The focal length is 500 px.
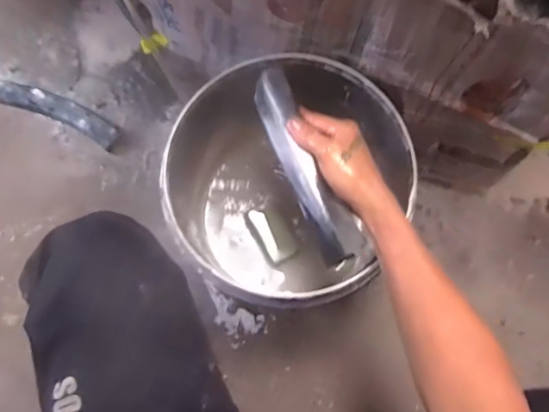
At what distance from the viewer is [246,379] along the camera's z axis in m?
0.88

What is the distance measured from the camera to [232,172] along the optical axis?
2.716 feet

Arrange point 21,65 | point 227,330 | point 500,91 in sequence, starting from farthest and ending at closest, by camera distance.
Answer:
1. point 21,65
2. point 227,330
3. point 500,91

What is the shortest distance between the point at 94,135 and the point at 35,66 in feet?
0.65

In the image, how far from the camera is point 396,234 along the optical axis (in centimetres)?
49.4

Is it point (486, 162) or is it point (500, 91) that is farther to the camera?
point (486, 162)

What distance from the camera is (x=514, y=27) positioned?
49.2 centimetres

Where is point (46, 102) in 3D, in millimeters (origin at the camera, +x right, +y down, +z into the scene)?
(-434, -198, 958)

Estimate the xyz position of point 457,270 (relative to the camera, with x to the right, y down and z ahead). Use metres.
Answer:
(0.339, 0.119, 0.920)

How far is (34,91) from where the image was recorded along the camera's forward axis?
0.96 m

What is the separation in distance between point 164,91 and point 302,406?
25.31 inches

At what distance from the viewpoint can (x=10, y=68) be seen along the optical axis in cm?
98.0

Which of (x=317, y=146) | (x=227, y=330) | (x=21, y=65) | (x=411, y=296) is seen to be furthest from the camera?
(x=21, y=65)

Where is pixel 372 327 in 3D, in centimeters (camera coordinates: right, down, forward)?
(17.5, 21.7, 88.4)

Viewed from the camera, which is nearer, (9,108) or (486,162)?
(486,162)

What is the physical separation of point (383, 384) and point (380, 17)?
0.60m

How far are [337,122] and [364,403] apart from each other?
0.54 m

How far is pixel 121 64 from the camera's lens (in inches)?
39.88

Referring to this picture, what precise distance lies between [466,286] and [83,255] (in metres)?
0.66

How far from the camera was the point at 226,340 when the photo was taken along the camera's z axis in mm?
885

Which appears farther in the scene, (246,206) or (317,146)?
(246,206)

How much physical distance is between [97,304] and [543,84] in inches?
24.05

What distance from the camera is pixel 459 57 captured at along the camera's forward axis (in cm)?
57.1
